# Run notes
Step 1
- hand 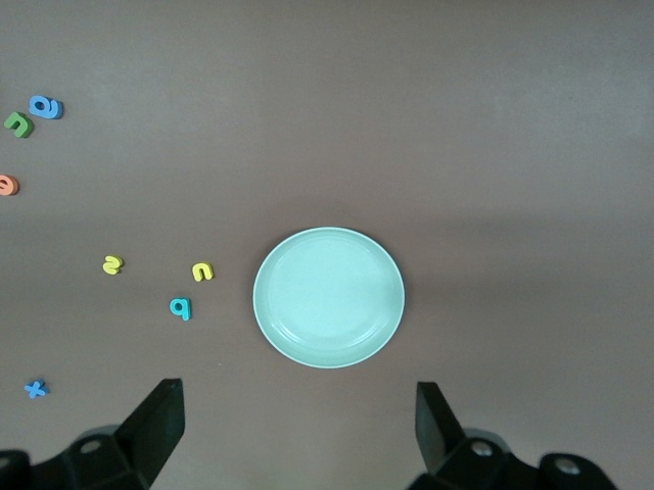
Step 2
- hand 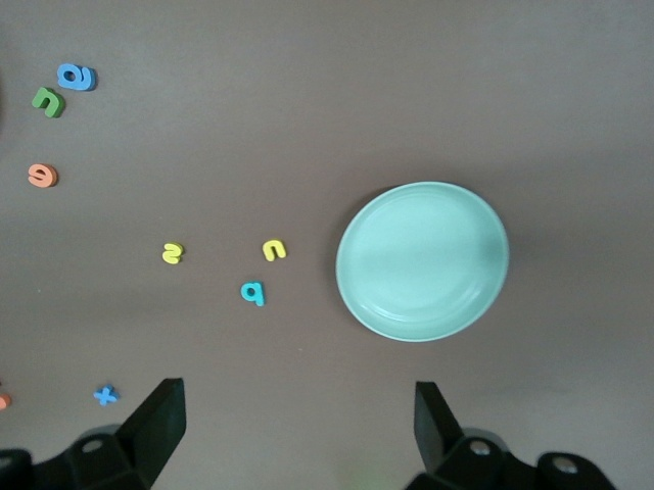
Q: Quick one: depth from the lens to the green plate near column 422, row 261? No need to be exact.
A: Approx. 48 centimeters.
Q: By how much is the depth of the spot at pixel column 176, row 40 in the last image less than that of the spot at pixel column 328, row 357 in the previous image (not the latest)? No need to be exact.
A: 15 centimeters.
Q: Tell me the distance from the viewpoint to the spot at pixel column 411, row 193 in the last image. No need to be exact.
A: Approx. 45 centimeters.
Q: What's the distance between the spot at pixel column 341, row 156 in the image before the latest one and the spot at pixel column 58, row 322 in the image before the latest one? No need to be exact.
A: Approx. 46 centimeters.
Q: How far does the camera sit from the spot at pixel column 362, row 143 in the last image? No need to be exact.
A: Approx. 44 centimeters.
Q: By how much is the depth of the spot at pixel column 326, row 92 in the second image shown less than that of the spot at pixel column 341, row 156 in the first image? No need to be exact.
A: 8 centimeters.
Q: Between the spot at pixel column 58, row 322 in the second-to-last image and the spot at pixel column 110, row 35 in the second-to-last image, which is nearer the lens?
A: The spot at pixel column 110, row 35 in the second-to-last image.
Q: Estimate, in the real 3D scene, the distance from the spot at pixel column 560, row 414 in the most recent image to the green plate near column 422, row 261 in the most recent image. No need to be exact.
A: Approx. 32 centimeters.
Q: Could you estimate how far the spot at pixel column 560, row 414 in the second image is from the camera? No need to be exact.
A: Approx. 56 centimeters.
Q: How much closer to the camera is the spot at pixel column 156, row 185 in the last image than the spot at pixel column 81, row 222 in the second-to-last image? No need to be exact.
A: 7 centimeters.
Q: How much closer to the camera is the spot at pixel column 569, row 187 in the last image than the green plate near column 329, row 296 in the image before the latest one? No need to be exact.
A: 9 centimeters.
